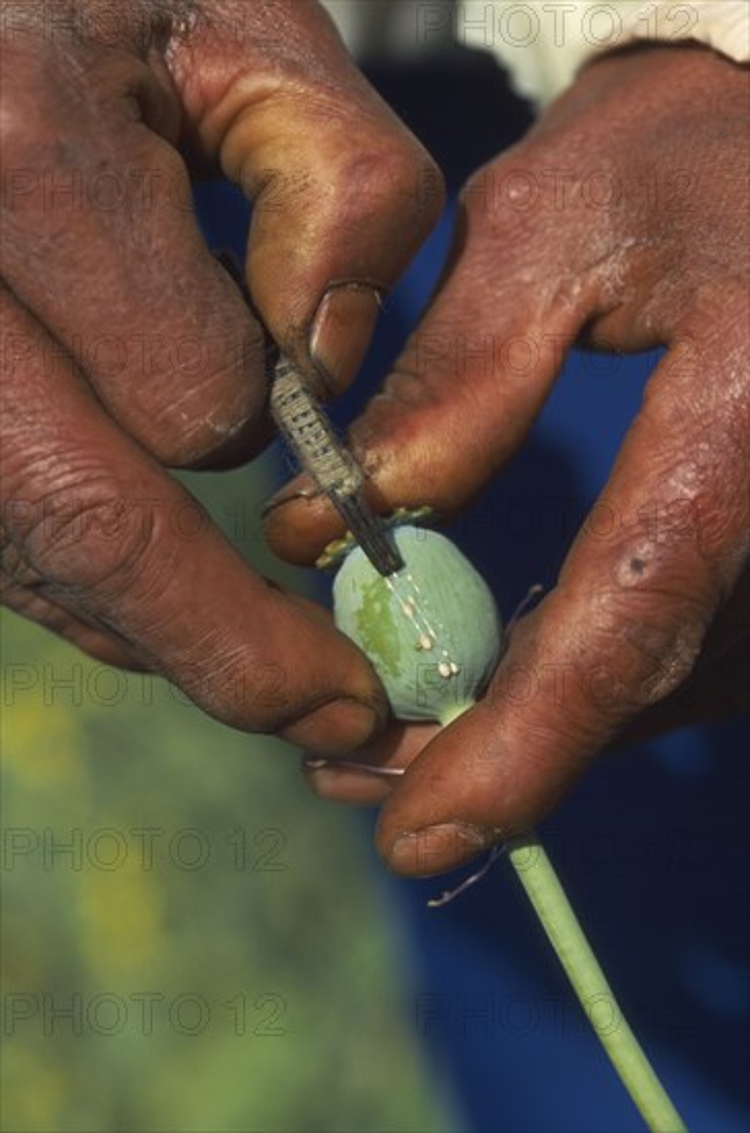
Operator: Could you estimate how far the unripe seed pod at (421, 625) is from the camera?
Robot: 42.5 cm.
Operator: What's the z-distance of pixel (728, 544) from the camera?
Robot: 42.2 cm.
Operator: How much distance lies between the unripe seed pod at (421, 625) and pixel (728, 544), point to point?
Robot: 5.4 cm.
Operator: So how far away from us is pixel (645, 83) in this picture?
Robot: 49.0 cm.
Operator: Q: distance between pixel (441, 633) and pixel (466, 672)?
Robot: 0.9 cm.
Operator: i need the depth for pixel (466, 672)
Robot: 42.9 cm.
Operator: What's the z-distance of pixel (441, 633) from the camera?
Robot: 42.4 cm.
